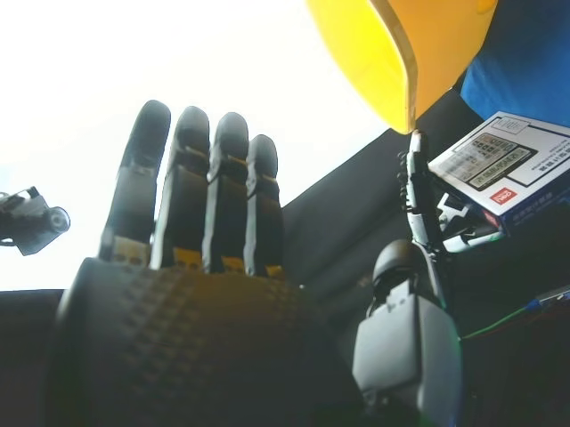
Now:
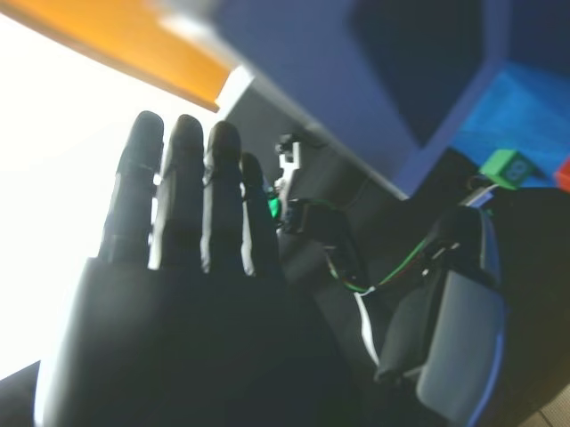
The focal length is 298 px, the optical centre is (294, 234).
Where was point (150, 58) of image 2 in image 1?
[422, 43]
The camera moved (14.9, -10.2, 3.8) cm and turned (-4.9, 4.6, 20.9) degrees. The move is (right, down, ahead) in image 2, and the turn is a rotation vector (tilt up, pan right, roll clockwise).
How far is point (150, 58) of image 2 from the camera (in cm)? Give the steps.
In image 1: (422, 43)
Lens distortion: small
Corrected for the turn = (422, 43) rotated by (4.9, -4.6, -20.9) degrees = (319, -21)
Disparity in x = 319 - 150 = 169 px
Pixels from centre = 319 - 294 = 25 px
Depth = (focal length × move right - pixels from centre × move ahead) / disparity = (298 × 14.9 - 25 × 3.8) / 169 = (4440.2 - 95) / 169 = 4345.2 / 169 = 25.7 cm
